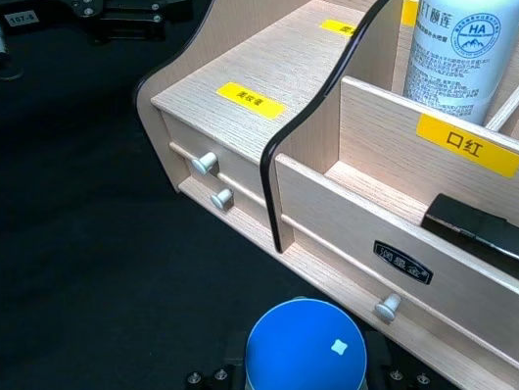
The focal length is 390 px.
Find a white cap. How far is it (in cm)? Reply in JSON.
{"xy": [466, 47], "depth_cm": 16.0}
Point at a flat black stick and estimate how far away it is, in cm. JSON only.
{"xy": [511, 247], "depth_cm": 18.2}
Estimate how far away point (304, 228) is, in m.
0.225
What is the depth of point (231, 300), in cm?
25.0
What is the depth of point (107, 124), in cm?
37.9
